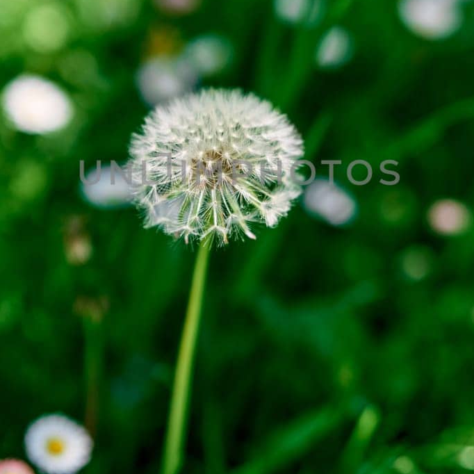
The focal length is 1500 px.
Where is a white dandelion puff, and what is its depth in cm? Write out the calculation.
Pixel: (215, 165)
Edges: (133, 178), (301, 151)
Apparent size = √((301 - 133)² + (178 - 151)²) = 170 px
Actual size ≈ 4.3 cm
Depth = focal length × actual size / apparent size = 1500 × 4.3 / 170 = 37.9 cm
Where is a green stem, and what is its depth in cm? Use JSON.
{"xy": [181, 418], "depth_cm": 41.2}
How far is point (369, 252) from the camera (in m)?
0.54
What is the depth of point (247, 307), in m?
0.49
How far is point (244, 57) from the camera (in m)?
0.59
